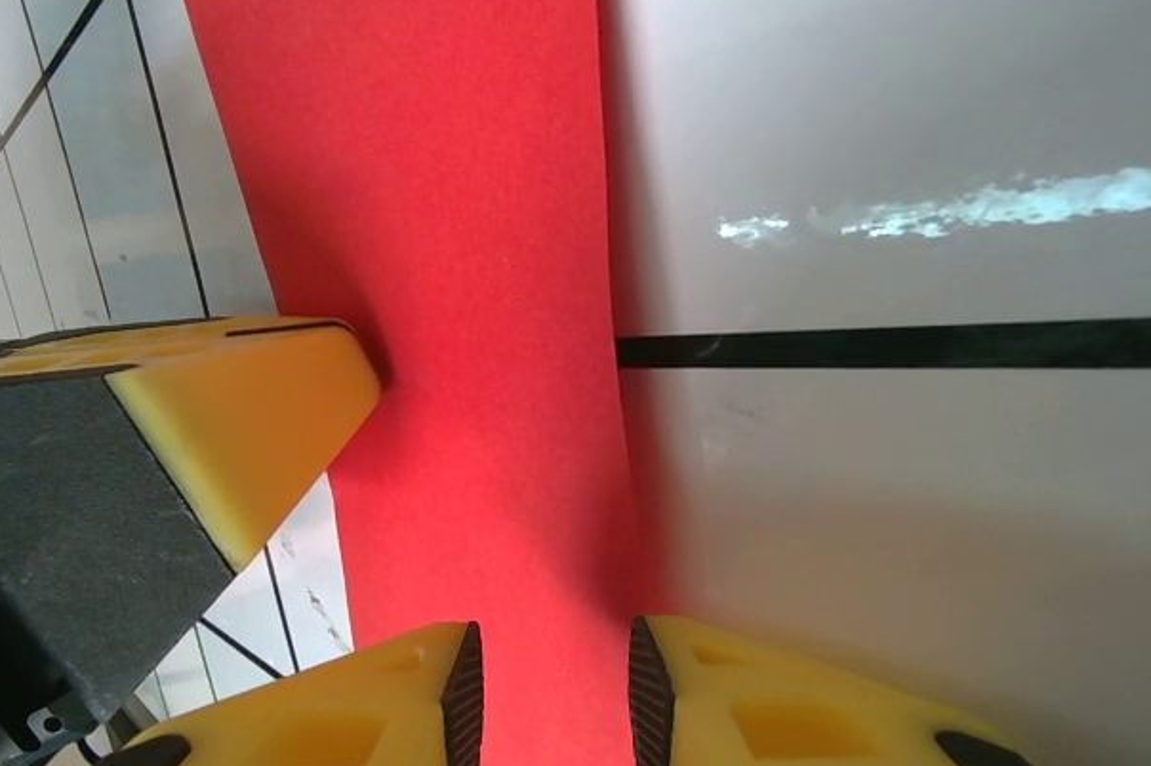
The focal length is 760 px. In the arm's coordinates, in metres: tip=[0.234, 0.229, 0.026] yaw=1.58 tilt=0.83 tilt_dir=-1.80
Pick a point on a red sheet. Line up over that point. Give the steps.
Red sheet: pixel (403, 67)
Spot straight below the gripper: (636, 608)
Error right in the picture ≈ -0.042 m
Error up in the picture ≈ 0.073 m
Picture right, in the arm's axes = (cos(yaw), sin(yaw)) = (cos(1.58), sin(1.58)) = (-0.009, 1.000)
Picture up, in the arm's axes = (-sin(yaw), cos(yaw)) = (-1.000, -0.009)
Move = error right × picture right + error up × picture up = -0.042 × (-0.009, 1.000) + 0.073 × (-1.000, -0.009) = (-0.073, -0.043) m
Target = tip + move = (0.234, 0.229) + (-0.073, -0.043) = (0.161, 0.186) m
Length of the move = √((-0.073)² + (-0.043)²) = 0.085 m
Lined up to begin with (within 0.02 m)? 0.085 ≥ 0.02, so no
